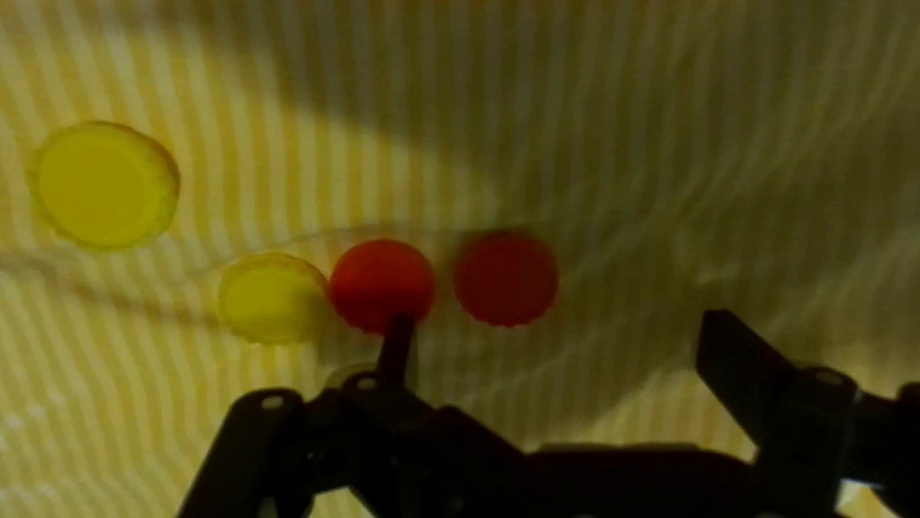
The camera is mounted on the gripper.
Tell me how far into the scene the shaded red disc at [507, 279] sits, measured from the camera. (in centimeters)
15.2 centimeters
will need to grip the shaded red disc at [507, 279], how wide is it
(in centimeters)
3.0 centimeters
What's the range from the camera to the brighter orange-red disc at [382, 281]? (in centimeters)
15.2 centimeters
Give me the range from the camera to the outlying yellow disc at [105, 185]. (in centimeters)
13.4 centimeters
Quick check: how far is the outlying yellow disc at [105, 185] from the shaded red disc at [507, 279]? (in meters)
0.108 meters
